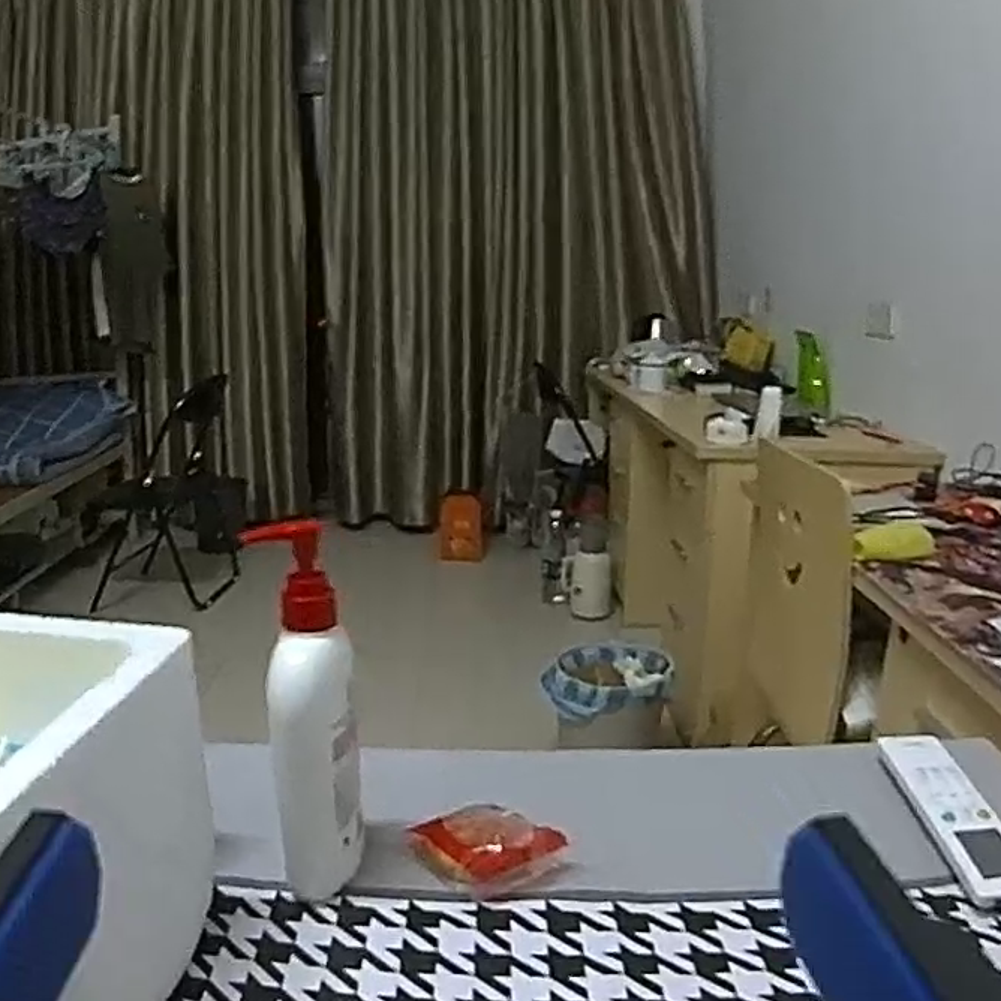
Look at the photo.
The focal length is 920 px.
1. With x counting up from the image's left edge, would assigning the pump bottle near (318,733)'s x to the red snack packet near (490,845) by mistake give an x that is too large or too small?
too small
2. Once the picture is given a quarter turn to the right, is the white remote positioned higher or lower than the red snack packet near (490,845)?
lower
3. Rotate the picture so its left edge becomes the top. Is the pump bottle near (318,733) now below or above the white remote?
above
